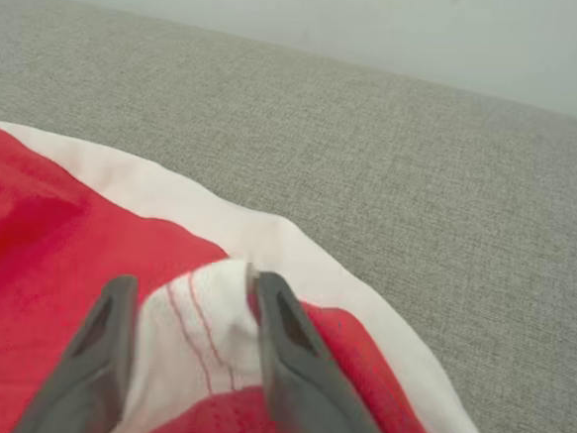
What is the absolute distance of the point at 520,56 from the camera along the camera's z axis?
425mm

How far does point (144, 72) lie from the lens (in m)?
0.285

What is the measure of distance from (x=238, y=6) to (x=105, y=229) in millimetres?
358

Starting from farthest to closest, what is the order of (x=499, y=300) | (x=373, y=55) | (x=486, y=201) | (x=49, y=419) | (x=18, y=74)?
(x=373, y=55), (x=18, y=74), (x=486, y=201), (x=499, y=300), (x=49, y=419)

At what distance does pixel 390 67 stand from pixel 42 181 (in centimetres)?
35.6

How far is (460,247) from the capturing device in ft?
0.667

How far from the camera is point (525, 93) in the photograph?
0.439 metres

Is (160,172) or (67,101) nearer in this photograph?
(160,172)

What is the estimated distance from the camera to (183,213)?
7.45 inches

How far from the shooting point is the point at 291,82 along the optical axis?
0.290 metres

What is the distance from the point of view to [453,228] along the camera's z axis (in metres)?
0.210

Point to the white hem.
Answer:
(212, 318)

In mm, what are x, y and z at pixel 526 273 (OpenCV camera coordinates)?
(89, 22, 196)

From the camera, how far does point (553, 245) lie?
0.209 m

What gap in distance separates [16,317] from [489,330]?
0.163 m

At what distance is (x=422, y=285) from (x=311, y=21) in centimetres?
34.2

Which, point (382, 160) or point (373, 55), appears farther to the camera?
point (373, 55)

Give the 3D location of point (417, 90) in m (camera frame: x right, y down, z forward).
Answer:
(0.070, -0.069, 0.294)
